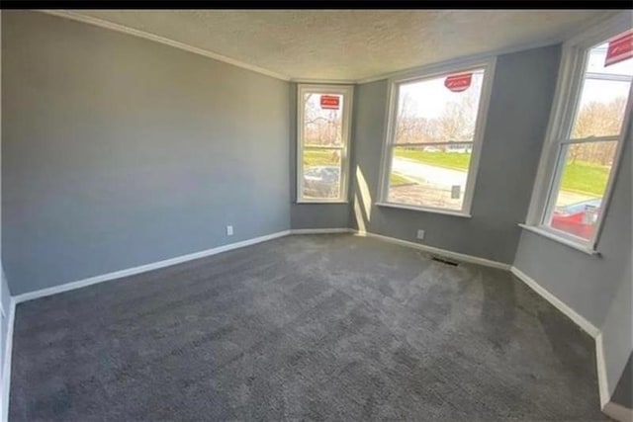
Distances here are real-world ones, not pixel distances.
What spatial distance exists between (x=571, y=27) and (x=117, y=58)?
3.03 m

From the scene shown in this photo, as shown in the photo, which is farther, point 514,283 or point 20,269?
point 514,283

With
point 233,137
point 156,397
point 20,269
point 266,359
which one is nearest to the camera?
point 156,397

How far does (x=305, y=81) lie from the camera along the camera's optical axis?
12.8ft

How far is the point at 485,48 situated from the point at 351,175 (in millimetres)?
2180

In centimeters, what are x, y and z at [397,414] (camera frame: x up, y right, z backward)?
(-99, 39, -142)

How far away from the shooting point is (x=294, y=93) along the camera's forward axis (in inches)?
156

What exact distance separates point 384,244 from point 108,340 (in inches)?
121

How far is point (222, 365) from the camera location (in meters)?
1.71

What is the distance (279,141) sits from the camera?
157 inches

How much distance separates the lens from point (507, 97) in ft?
9.64

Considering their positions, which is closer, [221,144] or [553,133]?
[553,133]

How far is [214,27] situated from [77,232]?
2.06 metres

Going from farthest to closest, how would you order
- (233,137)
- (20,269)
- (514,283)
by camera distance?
(233,137)
(514,283)
(20,269)

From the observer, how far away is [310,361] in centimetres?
176

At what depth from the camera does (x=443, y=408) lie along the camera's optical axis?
146 centimetres

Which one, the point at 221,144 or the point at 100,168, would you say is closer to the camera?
the point at 100,168

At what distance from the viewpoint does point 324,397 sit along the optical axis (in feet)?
4.93

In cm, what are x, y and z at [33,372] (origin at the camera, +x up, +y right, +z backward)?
(-90, -159, -163)

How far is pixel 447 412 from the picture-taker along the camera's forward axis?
1437 mm

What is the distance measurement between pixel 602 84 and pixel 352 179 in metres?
2.72

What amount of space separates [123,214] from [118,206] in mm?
96

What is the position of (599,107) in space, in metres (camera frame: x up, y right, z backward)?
(0.82, 2.24, -2.31)
